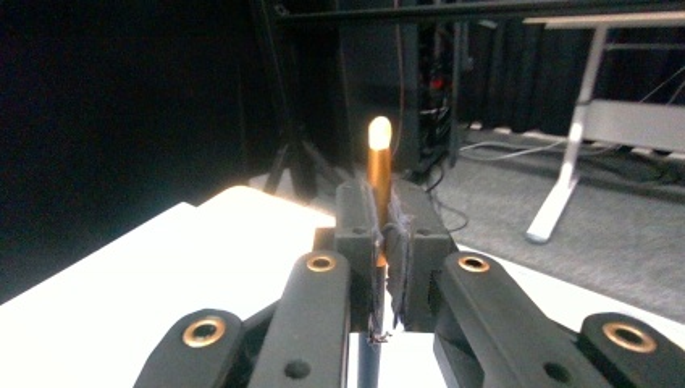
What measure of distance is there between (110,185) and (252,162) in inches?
21.34

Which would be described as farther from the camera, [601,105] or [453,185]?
[453,185]

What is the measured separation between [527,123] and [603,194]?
0.60 metres

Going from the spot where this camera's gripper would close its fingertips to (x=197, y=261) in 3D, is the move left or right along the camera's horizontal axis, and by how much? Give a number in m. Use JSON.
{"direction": "left", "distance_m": 0.178}

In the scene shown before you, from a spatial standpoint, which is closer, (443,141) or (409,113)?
(409,113)

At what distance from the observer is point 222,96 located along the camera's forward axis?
1.27 m

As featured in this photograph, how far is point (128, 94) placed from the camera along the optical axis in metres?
1.03

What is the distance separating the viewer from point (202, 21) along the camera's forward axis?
1.14 m

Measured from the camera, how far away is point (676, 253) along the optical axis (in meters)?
1.13

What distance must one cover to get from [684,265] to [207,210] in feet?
4.56

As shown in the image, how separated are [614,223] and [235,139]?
1.46 meters

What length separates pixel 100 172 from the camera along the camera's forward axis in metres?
1.03

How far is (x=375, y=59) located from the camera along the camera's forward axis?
1.43 m

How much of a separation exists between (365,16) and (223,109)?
2.013 ft

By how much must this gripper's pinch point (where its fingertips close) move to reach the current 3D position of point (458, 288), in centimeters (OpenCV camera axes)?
(1.2, 1.1, -4.9)

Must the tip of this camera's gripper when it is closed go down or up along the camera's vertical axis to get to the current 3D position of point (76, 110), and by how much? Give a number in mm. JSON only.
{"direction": "up", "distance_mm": 231}

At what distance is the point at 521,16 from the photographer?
76.5 cm

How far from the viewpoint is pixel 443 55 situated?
1702 millimetres

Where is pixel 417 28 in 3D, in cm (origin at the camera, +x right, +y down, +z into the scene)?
(28.7, -62.7, 132.6)

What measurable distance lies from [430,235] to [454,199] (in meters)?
1.53

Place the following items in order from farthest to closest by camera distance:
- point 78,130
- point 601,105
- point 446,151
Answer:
point 446,151 → point 601,105 → point 78,130

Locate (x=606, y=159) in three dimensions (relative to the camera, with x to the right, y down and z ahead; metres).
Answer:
(1.210, -0.157, 1.593)

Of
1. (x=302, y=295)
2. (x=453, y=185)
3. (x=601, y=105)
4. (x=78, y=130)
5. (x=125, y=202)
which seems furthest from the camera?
(x=453, y=185)

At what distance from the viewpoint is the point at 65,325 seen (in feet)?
1.15

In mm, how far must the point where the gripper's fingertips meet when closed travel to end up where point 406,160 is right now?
1555

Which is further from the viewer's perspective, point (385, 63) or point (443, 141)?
point (443, 141)

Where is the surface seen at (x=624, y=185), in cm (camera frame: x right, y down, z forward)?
(117.3, -3.5, 144.6)
